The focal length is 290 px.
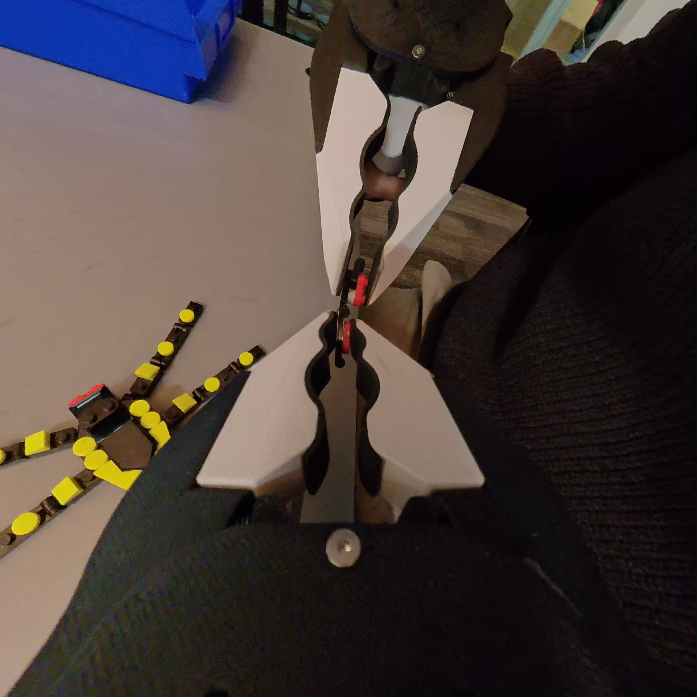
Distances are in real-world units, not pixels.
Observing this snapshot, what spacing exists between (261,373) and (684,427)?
0.165 metres

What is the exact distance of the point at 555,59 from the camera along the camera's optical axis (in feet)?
0.786

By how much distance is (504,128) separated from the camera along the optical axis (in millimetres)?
248

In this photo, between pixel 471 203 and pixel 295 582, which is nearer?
pixel 295 582

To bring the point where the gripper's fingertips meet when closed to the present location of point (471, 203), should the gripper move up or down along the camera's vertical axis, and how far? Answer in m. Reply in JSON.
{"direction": "up", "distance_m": 0.831}

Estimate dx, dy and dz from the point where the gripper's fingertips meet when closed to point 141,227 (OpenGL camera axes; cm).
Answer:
(-14.7, 7.2, -5.5)

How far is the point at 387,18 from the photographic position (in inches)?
5.17

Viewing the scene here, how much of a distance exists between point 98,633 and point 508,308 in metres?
0.245

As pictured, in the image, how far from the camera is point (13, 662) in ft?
0.355

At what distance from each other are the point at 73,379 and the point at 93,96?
0.868 ft

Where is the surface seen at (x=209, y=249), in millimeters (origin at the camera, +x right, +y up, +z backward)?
(-102, 73, -215)

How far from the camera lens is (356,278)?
13.9 cm

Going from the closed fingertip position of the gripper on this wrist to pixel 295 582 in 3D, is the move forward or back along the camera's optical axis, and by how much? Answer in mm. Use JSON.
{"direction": "back", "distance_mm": 107}

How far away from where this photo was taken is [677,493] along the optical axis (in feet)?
0.374

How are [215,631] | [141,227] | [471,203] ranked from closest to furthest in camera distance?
[215,631], [141,227], [471,203]

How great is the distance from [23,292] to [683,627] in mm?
339

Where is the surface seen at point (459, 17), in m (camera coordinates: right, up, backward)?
(0.050, 0.150, -0.133)

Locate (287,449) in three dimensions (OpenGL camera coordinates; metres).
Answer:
(-0.015, -0.025, -0.072)

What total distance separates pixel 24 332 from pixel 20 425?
0.171 feet

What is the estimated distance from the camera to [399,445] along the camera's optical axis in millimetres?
72

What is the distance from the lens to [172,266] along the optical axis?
20.1cm

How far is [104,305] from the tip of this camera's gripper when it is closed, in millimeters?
149

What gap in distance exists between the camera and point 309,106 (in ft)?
1.126

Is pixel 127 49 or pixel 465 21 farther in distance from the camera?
pixel 127 49

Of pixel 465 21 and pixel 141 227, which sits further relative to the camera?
pixel 141 227

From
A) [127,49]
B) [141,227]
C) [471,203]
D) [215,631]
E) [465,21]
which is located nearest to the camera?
[215,631]

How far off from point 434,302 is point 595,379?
0.163 metres
